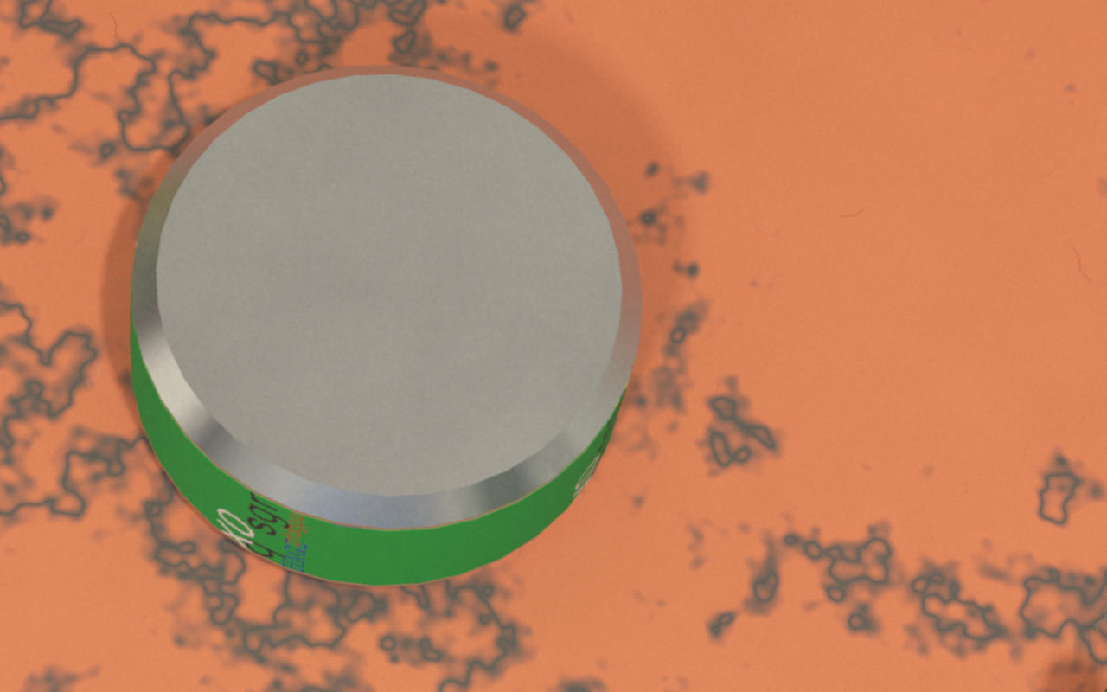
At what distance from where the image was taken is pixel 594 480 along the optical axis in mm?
627

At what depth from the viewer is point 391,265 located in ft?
1.972

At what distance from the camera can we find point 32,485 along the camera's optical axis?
2.019ft

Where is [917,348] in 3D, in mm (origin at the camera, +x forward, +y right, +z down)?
(645, 64, 0)

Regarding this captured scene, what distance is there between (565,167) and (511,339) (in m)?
0.034

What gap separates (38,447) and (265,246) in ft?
0.182

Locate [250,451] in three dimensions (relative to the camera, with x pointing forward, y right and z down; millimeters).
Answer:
(585, -49, 17)

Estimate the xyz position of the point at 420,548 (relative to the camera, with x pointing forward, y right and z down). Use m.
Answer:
(0.596, -0.022, 0.033)

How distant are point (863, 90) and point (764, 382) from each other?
6.3cm

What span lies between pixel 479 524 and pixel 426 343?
0.101 feet

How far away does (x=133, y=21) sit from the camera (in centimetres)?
65.4

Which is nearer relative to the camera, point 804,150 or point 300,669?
point 300,669

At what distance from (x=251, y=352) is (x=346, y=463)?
0.025 meters

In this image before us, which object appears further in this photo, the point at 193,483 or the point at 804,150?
the point at 804,150

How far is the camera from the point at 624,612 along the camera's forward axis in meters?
0.618

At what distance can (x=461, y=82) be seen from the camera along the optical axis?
24.37 inches

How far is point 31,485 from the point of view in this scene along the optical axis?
0.615 meters

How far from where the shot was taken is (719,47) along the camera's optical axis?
66.6cm

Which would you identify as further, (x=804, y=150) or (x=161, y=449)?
(x=804, y=150)

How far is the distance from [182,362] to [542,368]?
0.059m

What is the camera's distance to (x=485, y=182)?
609mm
